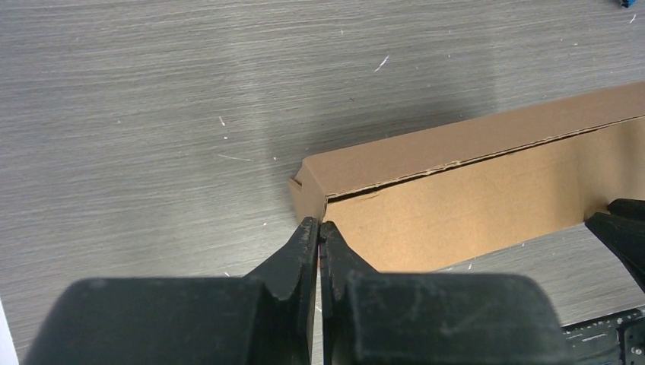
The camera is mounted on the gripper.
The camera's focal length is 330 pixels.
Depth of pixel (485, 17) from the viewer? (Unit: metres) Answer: Roughly 0.384 m.
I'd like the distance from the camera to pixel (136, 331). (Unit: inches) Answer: The camera is 1.2 in from pixel (136, 331).
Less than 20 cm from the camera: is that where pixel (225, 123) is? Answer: No
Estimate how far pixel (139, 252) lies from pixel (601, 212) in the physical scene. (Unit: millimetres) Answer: Around 402 mm, point to point.
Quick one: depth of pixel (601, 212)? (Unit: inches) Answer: 8.5 in.
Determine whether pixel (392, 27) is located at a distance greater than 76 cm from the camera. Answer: No
